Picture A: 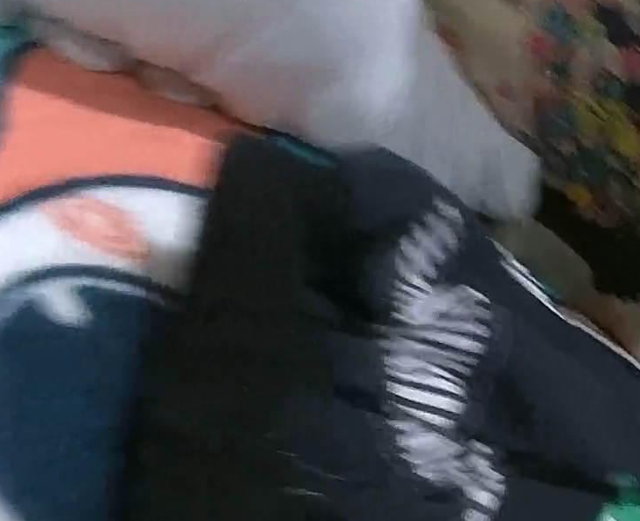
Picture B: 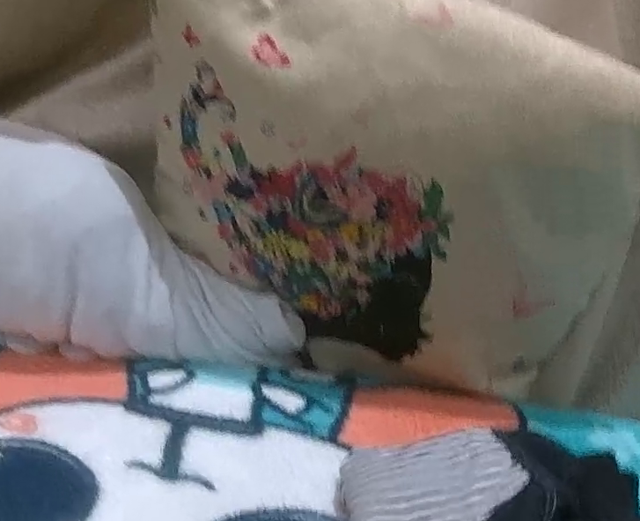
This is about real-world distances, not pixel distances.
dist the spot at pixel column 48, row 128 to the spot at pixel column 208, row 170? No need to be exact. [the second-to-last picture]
about 7 centimetres
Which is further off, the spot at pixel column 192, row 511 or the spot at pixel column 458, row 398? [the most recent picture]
the spot at pixel column 458, row 398
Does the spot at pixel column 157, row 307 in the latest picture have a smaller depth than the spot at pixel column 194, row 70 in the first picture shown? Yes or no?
no
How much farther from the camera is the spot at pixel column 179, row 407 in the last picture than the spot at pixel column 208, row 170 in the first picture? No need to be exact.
13 centimetres
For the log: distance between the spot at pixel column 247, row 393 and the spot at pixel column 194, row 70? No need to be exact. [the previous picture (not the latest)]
about 15 centimetres
